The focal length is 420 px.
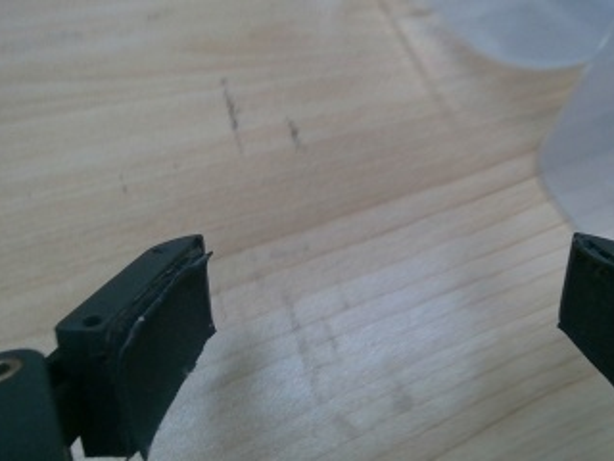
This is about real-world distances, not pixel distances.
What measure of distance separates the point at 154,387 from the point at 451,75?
0.541 feet

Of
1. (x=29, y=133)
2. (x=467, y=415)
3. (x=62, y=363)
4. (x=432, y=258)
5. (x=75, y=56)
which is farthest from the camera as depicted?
(x=75, y=56)

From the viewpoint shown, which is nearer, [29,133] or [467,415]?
[467,415]

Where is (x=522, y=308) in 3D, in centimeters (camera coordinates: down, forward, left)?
(2.4, 12.3, -6.6)

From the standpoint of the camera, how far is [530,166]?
150 millimetres

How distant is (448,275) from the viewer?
129mm

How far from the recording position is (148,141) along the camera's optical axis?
16.0 centimetres

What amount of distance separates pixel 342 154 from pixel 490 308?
7.5cm

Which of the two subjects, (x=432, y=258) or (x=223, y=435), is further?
(x=432, y=258)

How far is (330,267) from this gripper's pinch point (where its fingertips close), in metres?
0.02

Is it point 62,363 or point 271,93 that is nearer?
point 62,363

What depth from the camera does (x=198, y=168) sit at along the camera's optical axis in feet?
0.50

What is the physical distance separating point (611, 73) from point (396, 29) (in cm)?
9.7

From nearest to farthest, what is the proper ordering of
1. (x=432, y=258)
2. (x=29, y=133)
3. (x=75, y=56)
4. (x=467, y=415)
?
1. (x=467, y=415)
2. (x=432, y=258)
3. (x=29, y=133)
4. (x=75, y=56)

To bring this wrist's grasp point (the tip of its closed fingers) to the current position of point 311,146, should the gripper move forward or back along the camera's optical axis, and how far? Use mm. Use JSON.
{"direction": "forward", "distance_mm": 46}

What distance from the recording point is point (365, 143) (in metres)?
0.16

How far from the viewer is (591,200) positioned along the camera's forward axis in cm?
13.9

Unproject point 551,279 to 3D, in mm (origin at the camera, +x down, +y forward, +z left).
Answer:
(16, 126, -78)

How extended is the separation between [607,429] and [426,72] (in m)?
0.14

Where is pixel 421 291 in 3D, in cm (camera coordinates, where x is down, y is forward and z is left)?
(1.9, 12.7, -3.6)

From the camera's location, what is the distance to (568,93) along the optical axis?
6.63 inches

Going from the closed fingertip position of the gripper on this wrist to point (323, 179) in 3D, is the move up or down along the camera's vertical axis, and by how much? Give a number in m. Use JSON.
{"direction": "up", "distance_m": 0.025}

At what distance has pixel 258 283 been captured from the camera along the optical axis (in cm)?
13.0

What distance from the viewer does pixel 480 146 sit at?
0.15 metres

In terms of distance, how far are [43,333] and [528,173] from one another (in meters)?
0.17

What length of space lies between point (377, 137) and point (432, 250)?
0.05 m

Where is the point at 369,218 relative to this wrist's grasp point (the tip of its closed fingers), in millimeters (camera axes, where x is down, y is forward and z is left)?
(-11, 29, -2)
